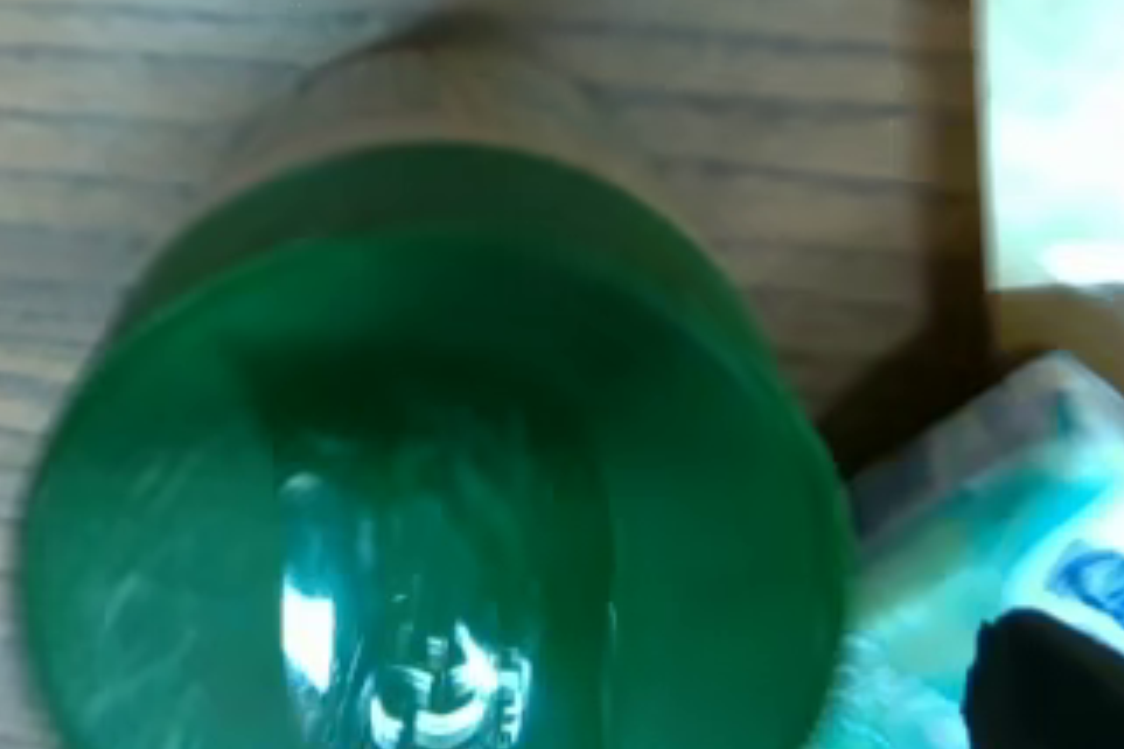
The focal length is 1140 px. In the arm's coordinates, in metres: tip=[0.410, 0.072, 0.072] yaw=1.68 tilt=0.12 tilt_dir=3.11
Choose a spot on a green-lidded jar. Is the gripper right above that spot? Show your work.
Green-lidded jar: pixel (435, 547)
Where the gripper would land: (428, 663)
Error right in the picture ≈ 0.001 m
Error up in the picture ≈ 0.015 m
Picture right, in the arm's axes = (cos(yaw), sin(yaw)) = (cos(1.68), sin(1.68)) = (-0.109, 0.994)
Picture up, in the arm's axes = (-sin(yaw), cos(yaw)) = (-0.994, -0.109)
Move = error right * picture right + error up * picture up = 0.001 * (-0.109, 0.994) + 0.015 * (-0.994, -0.109) = (-0.015, -0.001) m
New position = tip + move = (0.410, 0.072) + (-0.015, -0.001) = (0.395, 0.071) m
Length of the move = sqrt((-0.015)^2 + (-0.001)^2) = 0.015 m
Lined up (within 0.02 m)? 0.015 < 0.02, so yes
